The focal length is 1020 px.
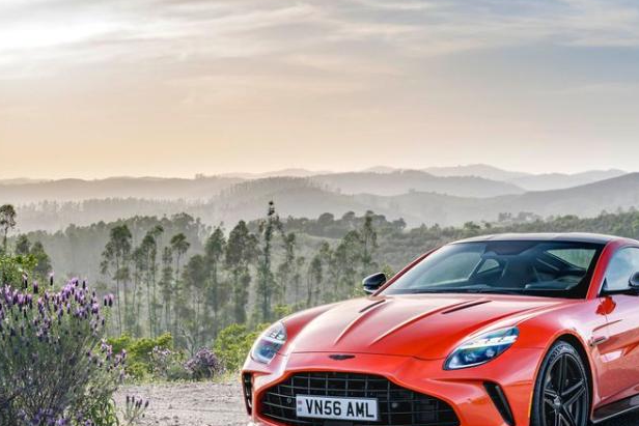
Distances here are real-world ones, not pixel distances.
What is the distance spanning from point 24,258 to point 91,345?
13418 millimetres

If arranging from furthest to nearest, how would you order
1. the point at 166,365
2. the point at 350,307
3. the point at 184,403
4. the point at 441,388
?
the point at 166,365 → the point at 184,403 → the point at 350,307 → the point at 441,388

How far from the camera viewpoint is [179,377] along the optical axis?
1560cm

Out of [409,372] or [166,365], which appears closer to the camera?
[409,372]

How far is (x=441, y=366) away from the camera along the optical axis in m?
6.45

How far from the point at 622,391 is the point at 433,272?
1794mm

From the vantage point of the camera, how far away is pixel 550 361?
666 cm

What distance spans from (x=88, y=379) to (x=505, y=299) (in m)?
2.99

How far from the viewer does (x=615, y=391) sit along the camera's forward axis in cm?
741

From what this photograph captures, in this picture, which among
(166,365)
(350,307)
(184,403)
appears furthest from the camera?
(166,365)

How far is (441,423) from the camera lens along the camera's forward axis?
6.42m

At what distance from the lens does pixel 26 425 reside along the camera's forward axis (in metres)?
6.37

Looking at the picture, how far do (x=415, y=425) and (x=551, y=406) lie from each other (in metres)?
0.96

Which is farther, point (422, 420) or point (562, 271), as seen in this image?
point (562, 271)

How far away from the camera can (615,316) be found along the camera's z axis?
24.6ft

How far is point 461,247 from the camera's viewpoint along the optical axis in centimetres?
851

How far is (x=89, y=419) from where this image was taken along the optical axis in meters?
7.11

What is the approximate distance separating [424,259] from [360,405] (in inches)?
95.9

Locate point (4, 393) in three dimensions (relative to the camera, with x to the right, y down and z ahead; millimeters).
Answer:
(-1999, 1147, 6535)

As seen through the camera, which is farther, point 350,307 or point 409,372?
point 350,307

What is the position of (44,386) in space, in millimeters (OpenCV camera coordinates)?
(-1789, 1127, 6676)

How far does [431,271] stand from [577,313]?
1.58 m

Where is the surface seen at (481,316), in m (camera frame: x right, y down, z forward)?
(1.10, 0.71, 6.88)
